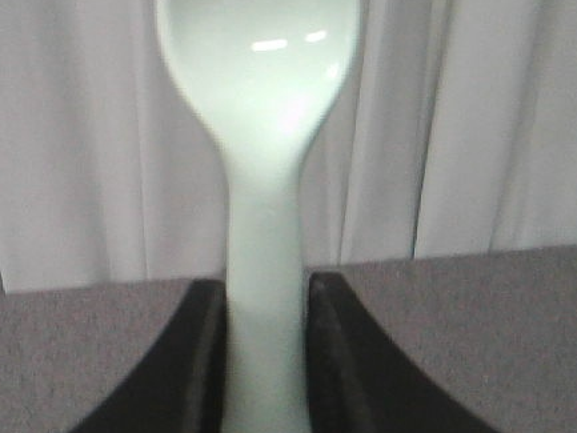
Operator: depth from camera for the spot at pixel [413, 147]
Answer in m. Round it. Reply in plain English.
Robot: Seen from the camera, the spot at pixel [413, 147] lies at a depth of 0.77 meters.
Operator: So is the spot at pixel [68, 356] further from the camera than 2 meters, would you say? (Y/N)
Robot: N.
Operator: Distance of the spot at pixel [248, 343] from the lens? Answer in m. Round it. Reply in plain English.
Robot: Seen from the camera, the spot at pixel [248, 343] lies at a depth of 0.09 meters.
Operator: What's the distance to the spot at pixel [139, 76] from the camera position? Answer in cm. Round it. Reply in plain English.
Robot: The camera is separated from the spot at pixel [139, 76] by 64 centimeters.
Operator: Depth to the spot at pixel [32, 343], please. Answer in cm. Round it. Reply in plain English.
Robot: From the viewpoint of this photo, the spot at pixel [32, 343] is 72 centimeters away.
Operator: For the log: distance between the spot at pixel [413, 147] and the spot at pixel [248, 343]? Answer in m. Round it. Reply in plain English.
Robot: distance from the spot at pixel [413, 147] to the spot at pixel [248, 343] is roughly 0.70 meters
